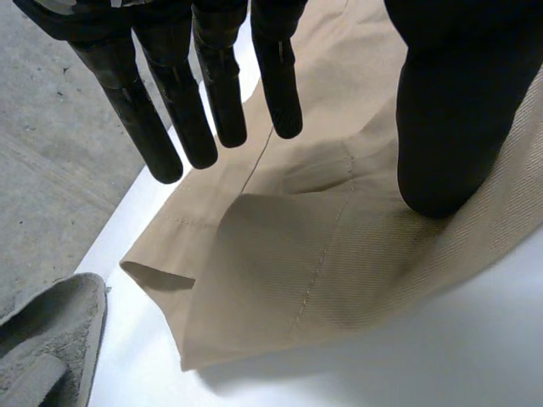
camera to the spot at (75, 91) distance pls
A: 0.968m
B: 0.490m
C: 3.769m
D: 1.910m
B: 0.490m
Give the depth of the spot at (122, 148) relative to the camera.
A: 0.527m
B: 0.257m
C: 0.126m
A: 0.527m
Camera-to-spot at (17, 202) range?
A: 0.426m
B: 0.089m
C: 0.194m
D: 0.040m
A: 0.426m
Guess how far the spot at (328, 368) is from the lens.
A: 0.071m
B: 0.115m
B: 0.115m
